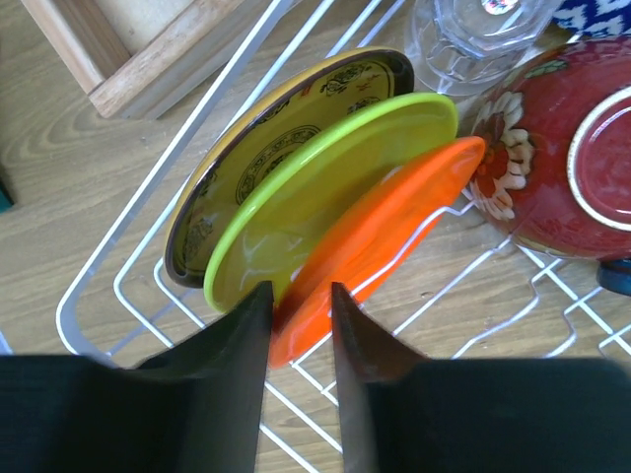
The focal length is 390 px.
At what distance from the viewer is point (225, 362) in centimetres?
7.5

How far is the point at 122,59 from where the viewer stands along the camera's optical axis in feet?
0.809

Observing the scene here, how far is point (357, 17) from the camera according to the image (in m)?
0.235

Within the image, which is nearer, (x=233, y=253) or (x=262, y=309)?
(x=262, y=309)

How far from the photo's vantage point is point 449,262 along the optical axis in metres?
0.265

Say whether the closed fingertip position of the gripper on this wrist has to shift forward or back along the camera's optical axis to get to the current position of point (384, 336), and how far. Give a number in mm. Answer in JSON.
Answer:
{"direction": "back", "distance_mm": 59}

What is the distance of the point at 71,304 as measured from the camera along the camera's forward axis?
0.193m

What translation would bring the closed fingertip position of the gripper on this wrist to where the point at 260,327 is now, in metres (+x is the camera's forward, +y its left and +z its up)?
(-0.036, 0.010, -0.007)

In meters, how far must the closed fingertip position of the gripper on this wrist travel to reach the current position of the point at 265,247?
0.046

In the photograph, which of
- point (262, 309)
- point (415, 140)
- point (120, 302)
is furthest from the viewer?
point (120, 302)

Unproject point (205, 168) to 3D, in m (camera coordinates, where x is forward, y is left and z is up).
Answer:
(0.123, 0.036, 0.023)

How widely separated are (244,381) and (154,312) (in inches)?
10.44

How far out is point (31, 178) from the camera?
30.9 cm

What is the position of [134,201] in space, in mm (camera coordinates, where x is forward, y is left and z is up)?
(168, 80, 17)

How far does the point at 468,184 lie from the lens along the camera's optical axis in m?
0.228

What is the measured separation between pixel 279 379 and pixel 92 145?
235mm

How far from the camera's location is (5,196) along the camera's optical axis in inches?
12.22

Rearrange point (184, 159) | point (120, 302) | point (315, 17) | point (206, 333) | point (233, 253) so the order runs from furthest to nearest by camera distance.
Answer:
point (120, 302) → point (184, 159) → point (315, 17) → point (233, 253) → point (206, 333)

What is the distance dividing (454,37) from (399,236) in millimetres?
85

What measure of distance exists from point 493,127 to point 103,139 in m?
0.268

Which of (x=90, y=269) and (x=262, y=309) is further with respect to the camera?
(x=90, y=269)

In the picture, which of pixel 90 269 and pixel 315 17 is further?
pixel 315 17

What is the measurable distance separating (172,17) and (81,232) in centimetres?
18.2

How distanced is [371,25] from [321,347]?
0.745 ft

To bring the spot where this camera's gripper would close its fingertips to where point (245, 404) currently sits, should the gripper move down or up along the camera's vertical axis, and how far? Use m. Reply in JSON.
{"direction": "down", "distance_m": 0.020}

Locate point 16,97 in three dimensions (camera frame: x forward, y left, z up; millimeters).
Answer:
(291, 230, 110)

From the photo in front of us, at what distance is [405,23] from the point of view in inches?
9.11
